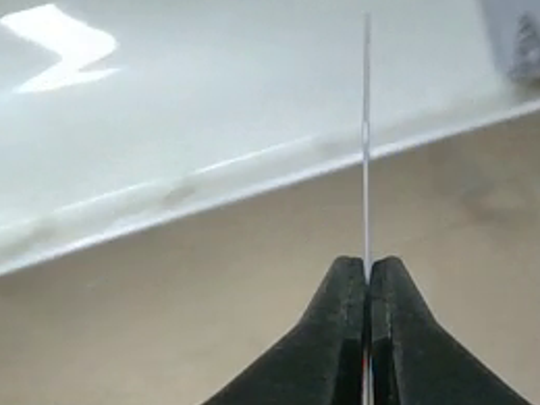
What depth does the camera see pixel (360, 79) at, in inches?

approx. 12.6 inches

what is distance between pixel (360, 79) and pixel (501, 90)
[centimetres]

approx. 5.7 centimetres

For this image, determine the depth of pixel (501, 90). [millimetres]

approx. 319 millimetres

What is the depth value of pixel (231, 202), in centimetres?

approx. 32.6 centimetres

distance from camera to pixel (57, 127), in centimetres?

approx. 32.1 centimetres

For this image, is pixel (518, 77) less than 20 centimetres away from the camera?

no

